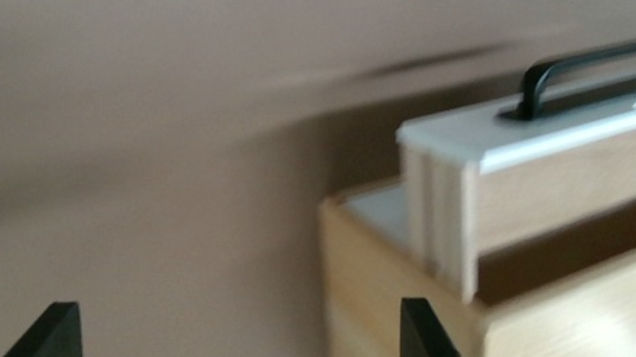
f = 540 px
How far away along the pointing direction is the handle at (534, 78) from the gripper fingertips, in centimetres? 20.7 centimetres.
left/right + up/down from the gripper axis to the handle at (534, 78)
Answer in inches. Right 7.3 inches; up 2.4 inches.
